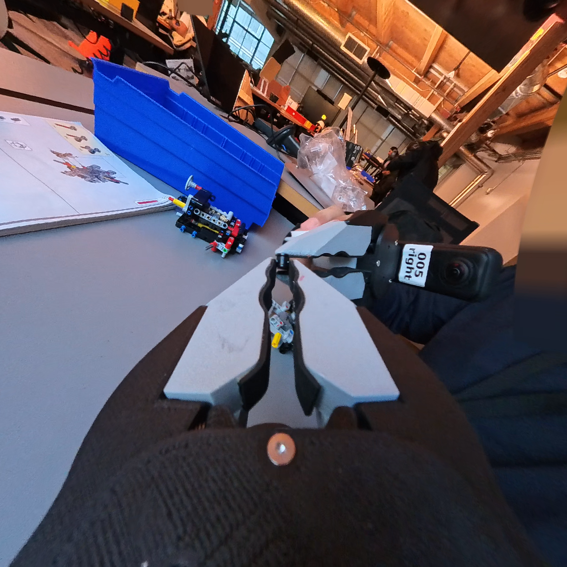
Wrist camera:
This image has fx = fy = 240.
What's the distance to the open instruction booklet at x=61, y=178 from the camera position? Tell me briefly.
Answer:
About 263 mm from the camera.
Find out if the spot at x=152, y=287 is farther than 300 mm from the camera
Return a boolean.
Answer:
False
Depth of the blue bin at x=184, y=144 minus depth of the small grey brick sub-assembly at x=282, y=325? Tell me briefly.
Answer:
Just about 87 mm.
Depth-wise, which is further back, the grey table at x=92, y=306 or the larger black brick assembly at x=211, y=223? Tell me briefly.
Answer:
The larger black brick assembly sits farther back.
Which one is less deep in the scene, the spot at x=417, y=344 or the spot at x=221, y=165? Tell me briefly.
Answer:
The spot at x=221, y=165, by the look of it.
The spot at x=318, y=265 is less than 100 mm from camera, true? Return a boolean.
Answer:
False
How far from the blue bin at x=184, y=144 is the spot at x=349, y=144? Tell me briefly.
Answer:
I'd say 2544 mm.
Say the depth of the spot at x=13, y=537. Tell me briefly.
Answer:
Close to 105 mm.
